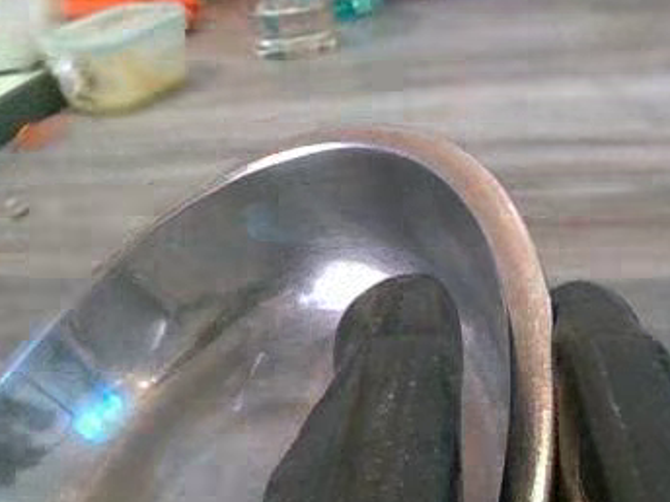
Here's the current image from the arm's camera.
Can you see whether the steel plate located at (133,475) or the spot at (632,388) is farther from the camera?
Farther: the steel plate located at (133,475)

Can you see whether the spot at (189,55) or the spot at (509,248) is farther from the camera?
Farther: the spot at (189,55)

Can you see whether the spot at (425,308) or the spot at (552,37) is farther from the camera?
Farther: the spot at (552,37)

